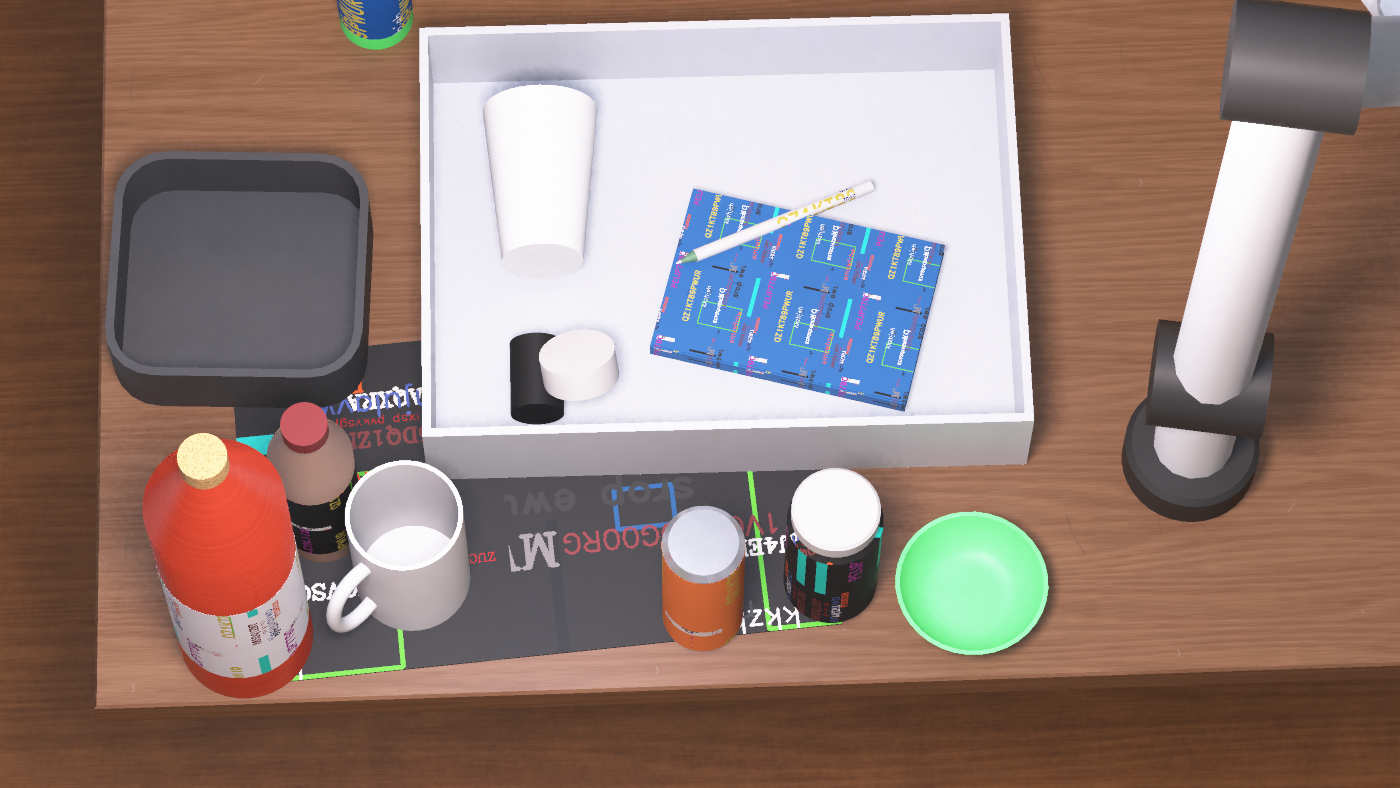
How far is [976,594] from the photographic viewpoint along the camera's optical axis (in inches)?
122.19

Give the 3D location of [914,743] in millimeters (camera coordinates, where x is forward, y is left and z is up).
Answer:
(3757, -171, -279)

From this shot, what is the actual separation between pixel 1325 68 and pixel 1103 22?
0.731 metres

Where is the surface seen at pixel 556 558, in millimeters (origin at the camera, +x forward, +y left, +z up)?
(3115, 95, -109)

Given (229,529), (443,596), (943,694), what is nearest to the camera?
(229,529)

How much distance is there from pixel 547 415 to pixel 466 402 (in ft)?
0.194

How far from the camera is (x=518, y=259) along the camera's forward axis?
315.2cm

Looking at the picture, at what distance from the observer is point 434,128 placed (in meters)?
3.236

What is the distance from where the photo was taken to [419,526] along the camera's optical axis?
312.0 cm

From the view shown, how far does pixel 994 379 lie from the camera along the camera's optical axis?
316.4cm

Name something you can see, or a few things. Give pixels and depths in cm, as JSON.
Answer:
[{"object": "book", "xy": [800, 302], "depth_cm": 317.1}, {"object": "pen", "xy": [778, 222], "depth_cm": 319.0}]

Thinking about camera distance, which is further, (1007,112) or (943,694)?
(943,694)

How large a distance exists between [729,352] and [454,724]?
70.6 cm

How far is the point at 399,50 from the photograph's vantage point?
10.709 feet

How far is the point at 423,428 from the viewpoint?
3070 millimetres

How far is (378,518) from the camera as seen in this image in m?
3.088

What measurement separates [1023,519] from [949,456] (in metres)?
0.065

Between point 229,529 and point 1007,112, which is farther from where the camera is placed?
point 1007,112
